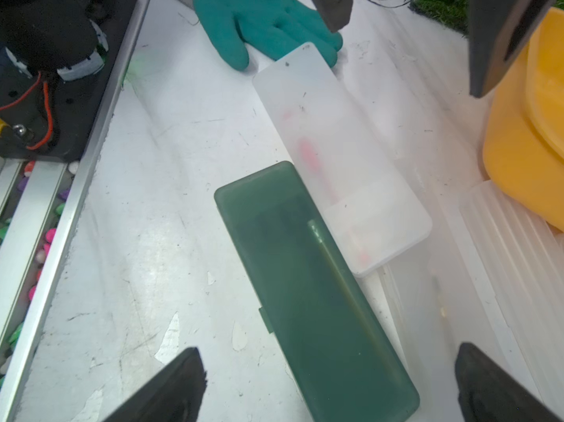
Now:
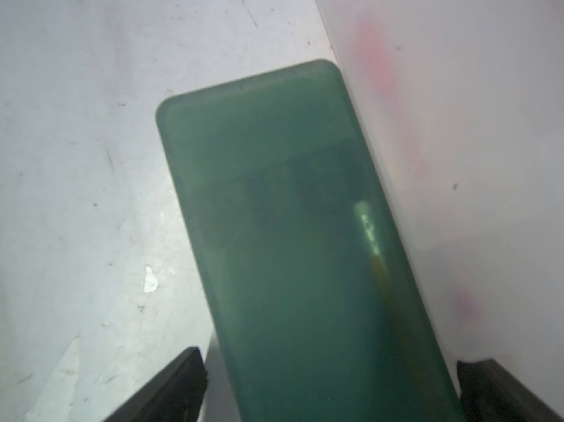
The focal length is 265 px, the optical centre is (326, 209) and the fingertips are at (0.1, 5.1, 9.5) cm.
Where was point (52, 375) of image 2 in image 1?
[166, 333]
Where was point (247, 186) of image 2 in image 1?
[255, 223]
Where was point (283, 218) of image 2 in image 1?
[274, 236]
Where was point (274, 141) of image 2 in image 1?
[265, 200]
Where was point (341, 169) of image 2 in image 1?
[297, 208]
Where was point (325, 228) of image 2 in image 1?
[293, 236]
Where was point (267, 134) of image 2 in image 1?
[262, 197]
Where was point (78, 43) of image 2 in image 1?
[159, 167]
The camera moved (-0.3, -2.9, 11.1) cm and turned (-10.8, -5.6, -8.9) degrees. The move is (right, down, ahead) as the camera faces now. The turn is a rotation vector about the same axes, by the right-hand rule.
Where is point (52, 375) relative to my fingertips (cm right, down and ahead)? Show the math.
Match in image 1: (166, 333)
Lens distortion: small
With the camera's turn undone = (166, 333) rotated by (10.8, 5.6, 8.9) degrees = (196, 251)
Shift in x = 196 - 52 = 144 px
Pixels from centre = 196 - 326 = -130 px
Depth = (focal length * move right - pixels from centre * move ahead) / shift = (265 * (-0.3) - (-130) * 11.1) / 144 = (-79.5 - (-1443)) / 144 = 1363.5 / 144 = 9.5 cm
Right of the camera ≈ -9.9 cm
Down from the camera ≈ 5.5 cm
From the fingertips = (right, down, depth) - fingertips = (-9.9, 5.5, 9.5) - (0.1, 5.1, 9.5) = (-10.0, 0.4, 0.0) cm
Between the fingers? no
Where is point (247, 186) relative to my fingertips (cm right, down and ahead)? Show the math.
Match in image 1: (255, 223)
Lens distortion: small
With the camera's turn undone = (255, 223) rotated by (10.8, 5.6, 8.9) degrees = (284, 164)
Shift in x = 284 - 247 = 37 px
Pixels from centre = 284 - 326 = -42 px
Depth = (focal length * move right - pixels from centre * move ahead) / shift = (265 * (-0.3) - (-42) * 11.1) / 37 = (-79.5 - (-466.2)) / 37 = 386.7 / 37 = 10.5 cm
Right of the camera = (x - centre x) * depth / focal length = (247 - 326) * 10.5 / 265 = -3.1 cm
Down from the camera = (y - centre y) * depth / focal length = (186 - 209) * 10.5 / 265 = -0.9 cm
From the fingertips = (right, down, depth) - fingertips = (-3.1, -0.9, 10.5) - (0.1, 5.1, 9.5) = (-3.2, -6.0, 1.0) cm
Between the fingers? no
